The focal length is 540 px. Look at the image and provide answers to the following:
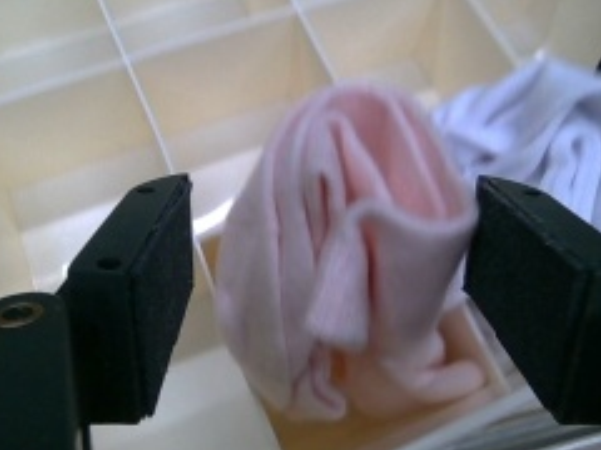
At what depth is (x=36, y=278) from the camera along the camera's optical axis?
18.3 centimetres

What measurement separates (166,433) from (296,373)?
8.2cm

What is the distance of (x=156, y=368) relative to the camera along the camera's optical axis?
0.082 metres

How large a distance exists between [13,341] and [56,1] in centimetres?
18.4

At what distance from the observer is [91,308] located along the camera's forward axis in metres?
0.073

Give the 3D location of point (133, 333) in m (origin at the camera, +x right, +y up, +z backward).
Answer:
(-0.023, -0.015, -0.075)

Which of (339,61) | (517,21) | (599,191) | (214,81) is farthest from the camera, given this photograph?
(517,21)

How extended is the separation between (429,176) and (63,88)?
11.7 centimetres

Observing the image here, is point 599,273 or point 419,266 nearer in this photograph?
point 599,273

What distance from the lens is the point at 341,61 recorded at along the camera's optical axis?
0.210 metres

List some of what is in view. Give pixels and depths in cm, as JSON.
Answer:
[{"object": "pink sock", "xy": [354, 256], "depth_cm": 9.8}]

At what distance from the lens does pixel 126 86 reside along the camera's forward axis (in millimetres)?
171

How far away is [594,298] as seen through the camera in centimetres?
7.4

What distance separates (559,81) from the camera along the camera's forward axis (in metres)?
0.135

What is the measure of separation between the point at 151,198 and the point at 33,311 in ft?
0.104

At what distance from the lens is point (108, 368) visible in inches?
2.98

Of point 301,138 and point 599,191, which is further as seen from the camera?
point 599,191

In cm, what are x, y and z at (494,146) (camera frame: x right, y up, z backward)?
(5.1, 2.1, -14.3)
